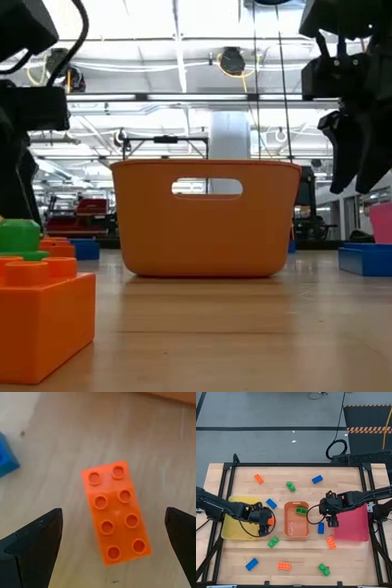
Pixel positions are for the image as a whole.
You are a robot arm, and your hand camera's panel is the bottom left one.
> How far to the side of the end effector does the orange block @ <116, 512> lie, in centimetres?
0.2cm right, approximately.
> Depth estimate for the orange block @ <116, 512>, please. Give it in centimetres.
The depth is 11.7cm.
